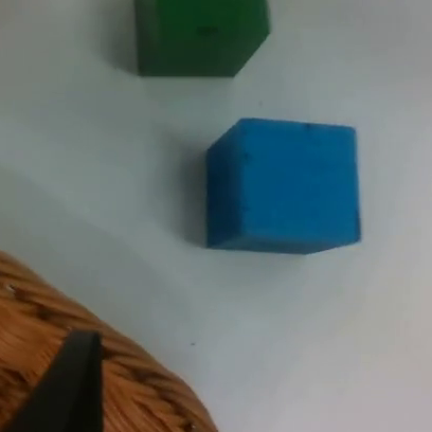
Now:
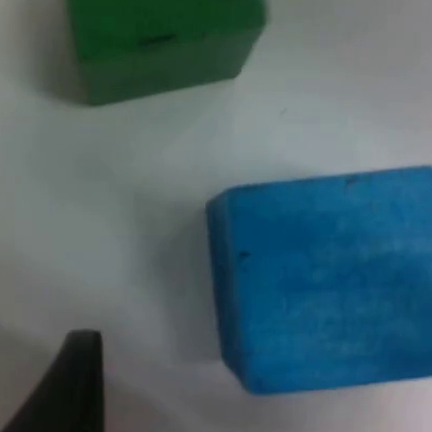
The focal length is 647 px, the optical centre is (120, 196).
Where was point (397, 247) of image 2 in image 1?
[331, 167]
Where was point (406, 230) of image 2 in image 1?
[337, 158]
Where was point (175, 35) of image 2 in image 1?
[222, 28]
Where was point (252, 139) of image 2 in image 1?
[239, 116]
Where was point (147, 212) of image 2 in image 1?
[168, 149]
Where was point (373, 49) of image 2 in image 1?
[316, 78]
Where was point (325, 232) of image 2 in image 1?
[294, 152]
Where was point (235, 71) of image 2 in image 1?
[235, 72]
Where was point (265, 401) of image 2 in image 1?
[229, 280]
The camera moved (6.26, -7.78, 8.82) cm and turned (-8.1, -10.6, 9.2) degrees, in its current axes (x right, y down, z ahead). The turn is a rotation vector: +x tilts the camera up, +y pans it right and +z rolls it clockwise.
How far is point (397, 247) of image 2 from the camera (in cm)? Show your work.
Same point in image 1: (331, 167)
Lens distortion: small
Corrected for the turn = (331, 167) rotated by (8.1, 10.6, -9.2) degrees = (463, 20)
Parallax in y = 20 - 247 = -227 px
Pixels from centre = 20 - 196 = -176 px
Depth = (focal length * move down - pixels from centre * move ahead) / parallax = (647 * (-7.78) - (-176) * 8.82) / (-227) = (-5033.66 - (-1552.32)) / (-227) = -3481.34 / (-227) = 15.3 cm
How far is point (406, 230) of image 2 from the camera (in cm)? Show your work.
Same point in image 1: (337, 158)
Lens distortion: small
Corrected for the turn = (337, 158) rotated by (8.1, 10.6, -9.2) degrees = (470, 9)
Parallax in y = 9 - 230 = -221 px
Pixels from centre = 9 - 196 = -187 px
Depth = (focal length * move down - pixels from centre * move ahead) / parallax = (647 * (-7.78) - (-187) * 8.82) / (-221) = (-5033.66 - (-1649.34)) / (-221) = -3384.32 / (-221) = 15.3 cm
